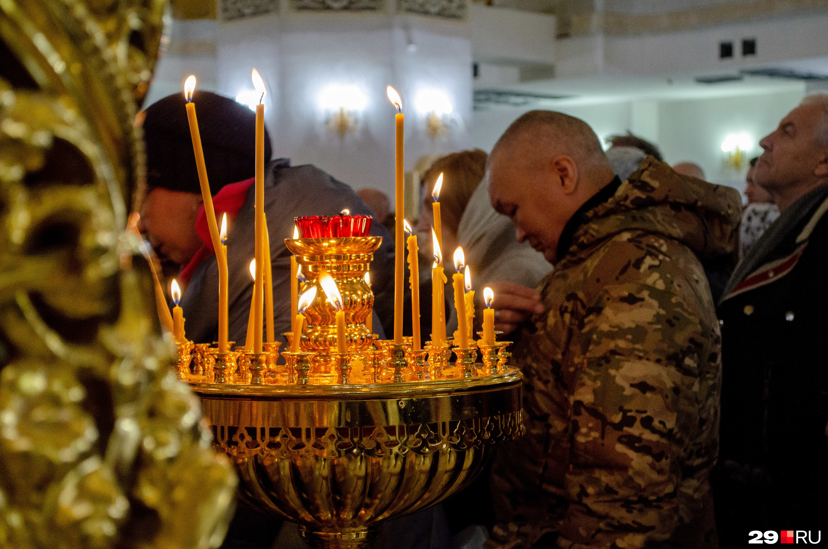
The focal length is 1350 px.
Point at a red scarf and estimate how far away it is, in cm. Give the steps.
Location: (220, 207)
Edges: (180, 280), (251, 177)
Span in pixels = √((251 − 180)² + (280 − 177)²) = 125 px
Physical span ≈ 16.7 cm
Distance from the camera = focal length × physical span ÷ span in pixels = 1350 × 16.7 ÷ 125 = 180.4 cm
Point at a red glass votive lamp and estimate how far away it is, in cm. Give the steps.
Location: (334, 226)
Edges: (296, 226), (370, 225)
Span in pixels = √((370 − 296)² + (226 − 225)²) = 74 px
Physical span ≈ 7.0 cm
Distance from the camera = focal length × physical span ÷ span in pixels = 1350 × 7.0 ÷ 74 = 127.7 cm
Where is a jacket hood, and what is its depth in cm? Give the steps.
Location: (666, 211)
Edges: (587, 211), (741, 211)
Span in pixels = 741 − 587 = 154 px
Physical span ≈ 21.8 cm
Distance from the camera = focal length × physical span ÷ span in pixels = 1350 × 21.8 ÷ 154 = 191.1 cm
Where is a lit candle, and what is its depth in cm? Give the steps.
Location: (258, 215)
Edges: (258, 74), (258, 352)
Span in pixels = 352 − 74 = 278 px
Physical span ≈ 26.3 cm
Distance from the camera = focal length × physical span ÷ span in pixels = 1350 × 26.3 ÷ 278 = 127.7 cm
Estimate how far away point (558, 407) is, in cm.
189.4
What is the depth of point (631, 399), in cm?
174.6
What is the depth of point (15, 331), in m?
0.847
